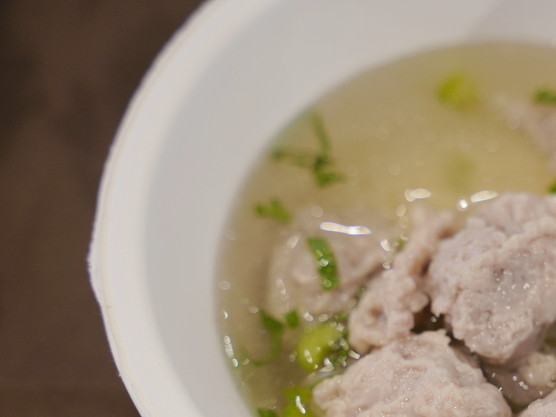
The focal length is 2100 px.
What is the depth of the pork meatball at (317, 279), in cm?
41.1
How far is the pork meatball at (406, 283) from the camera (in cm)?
39.8
